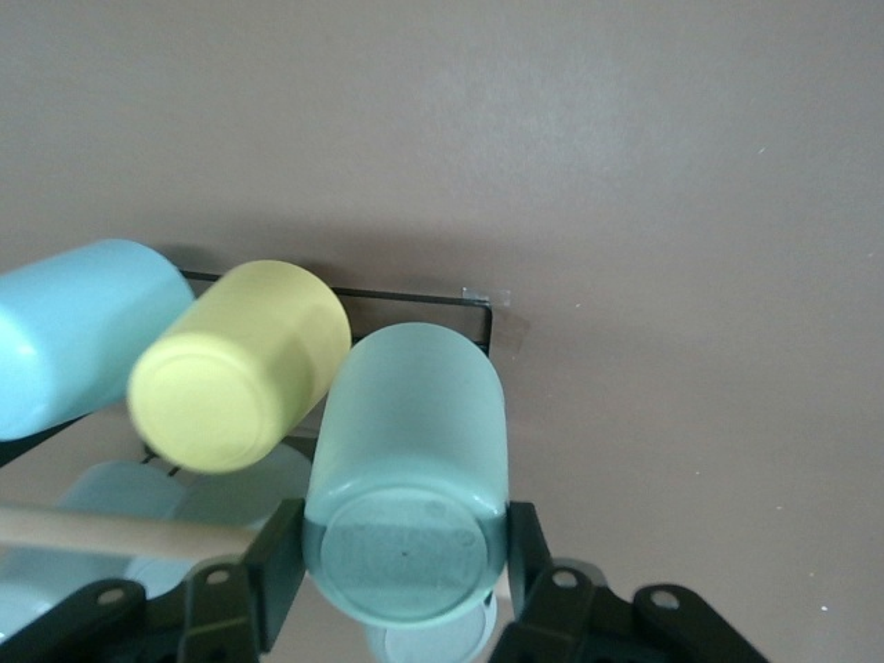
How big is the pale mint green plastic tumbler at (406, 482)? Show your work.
Physical size ≈ 10.4 cm
Edge pixels: (403, 626), (411, 324)
Size in the image = √((411 - 403)² + (626 - 324)²) = 302 px
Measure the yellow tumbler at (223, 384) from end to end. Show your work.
Physical size ≈ 9.9 cm
Edge pixels: (156, 452), (323, 285)
Size in the image = √((323 - 156)² + (452 - 285)²) = 236 px
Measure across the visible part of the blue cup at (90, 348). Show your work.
Physical size ≈ 6.5 cm
Edge pixels: (58, 255), (109, 402)
Size in the image = √((109 - 58)² + (402 - 255)²) = 156 px
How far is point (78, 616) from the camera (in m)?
0.100
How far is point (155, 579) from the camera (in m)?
0.211
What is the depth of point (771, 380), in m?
0.351
